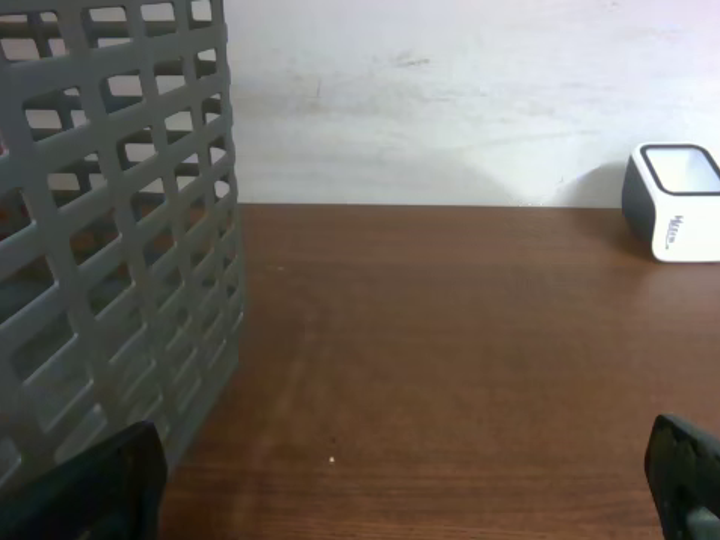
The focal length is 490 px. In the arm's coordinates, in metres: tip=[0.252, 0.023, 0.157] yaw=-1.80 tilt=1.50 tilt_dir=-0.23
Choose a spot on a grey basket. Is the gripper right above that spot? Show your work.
Grey basket: at (86, 208)
Spot straight below the gripper: below the picture
Offset right in the picture: about -0.108 m
Offset up in the picture: about 0.088 m
Picture right, in the arm's axes = (cos(yaw), sin(yaw)) = (cos(-1.80), sin(-1.80)) = (-0.227, -0.974)
Picture up, in the arm's axes = (-sin(yaw), cos(yaw)) = (0.974, -0.227)
Move = offset right * picture right + offset up * picture up = -0.108 * (-0.227, -0.974) + 0.088 * (0.974, -0.227) = (0.110, 0.085) m
Target = tip + move = (0.252, 0.023) + (0.110, 0.085) = (0.362, 0.108) m
Length of the move = sqrt(0.110^2 + 0.085^2) = 0.139 m
Lined up (within 0.02 m)? 0.139 >= 0.02, so no
